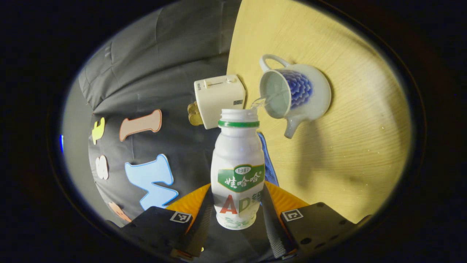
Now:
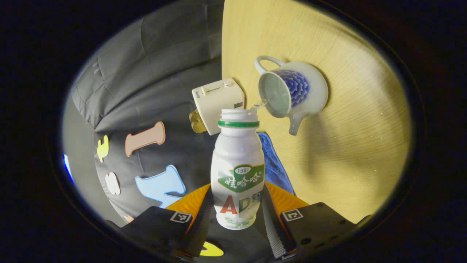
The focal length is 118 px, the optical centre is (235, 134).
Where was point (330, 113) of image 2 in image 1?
[329, 121]
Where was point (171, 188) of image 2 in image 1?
[159, 178]
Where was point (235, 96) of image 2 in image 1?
[236, 93]
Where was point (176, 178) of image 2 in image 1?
[165, 168]
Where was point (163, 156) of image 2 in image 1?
[156, 144]
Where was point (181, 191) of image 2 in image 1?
[169, 182]
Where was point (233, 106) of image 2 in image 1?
[233, 102]
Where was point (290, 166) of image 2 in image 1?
[281, 169]
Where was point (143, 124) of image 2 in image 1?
[141, 110]
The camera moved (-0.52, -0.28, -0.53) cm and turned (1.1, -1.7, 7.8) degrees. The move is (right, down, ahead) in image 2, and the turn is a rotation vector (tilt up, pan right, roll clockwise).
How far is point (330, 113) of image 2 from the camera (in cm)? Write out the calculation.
Match in image 1: (329, 121)
Lens distortion: too large to triangulate
Depth by eye: about 14.4 cm
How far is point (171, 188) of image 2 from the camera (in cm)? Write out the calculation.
Match in image 1: (159, 178)
Lens distortion: too large to triangulate
Depth by eye: about 43.7 cm
